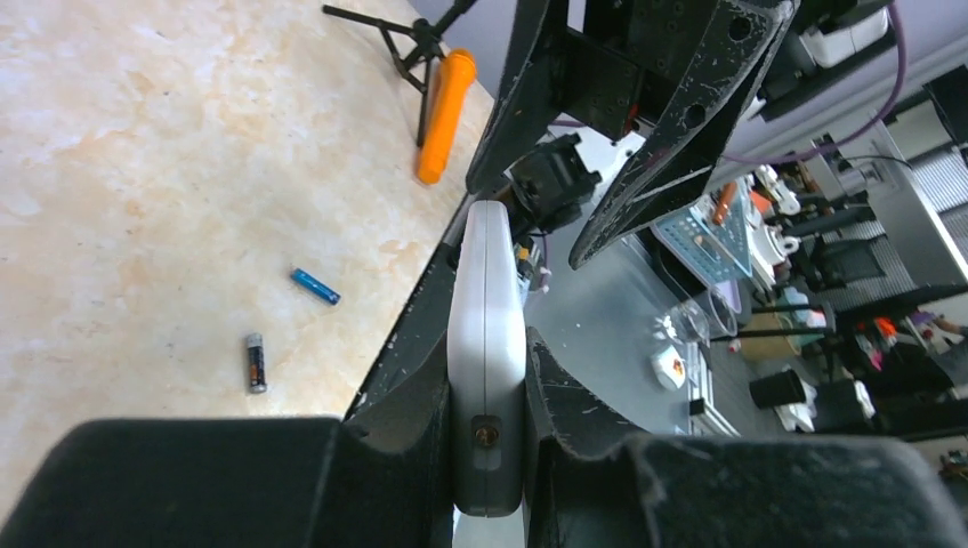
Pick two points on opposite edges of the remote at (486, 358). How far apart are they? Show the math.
True size ≈ 1.6 cm
Endpoints: (446, 358), (525, 358)
Size in the image = 525 − 446 = 79 px
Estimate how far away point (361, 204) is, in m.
0.487
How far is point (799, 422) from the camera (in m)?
3.510
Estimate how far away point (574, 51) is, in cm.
24.5
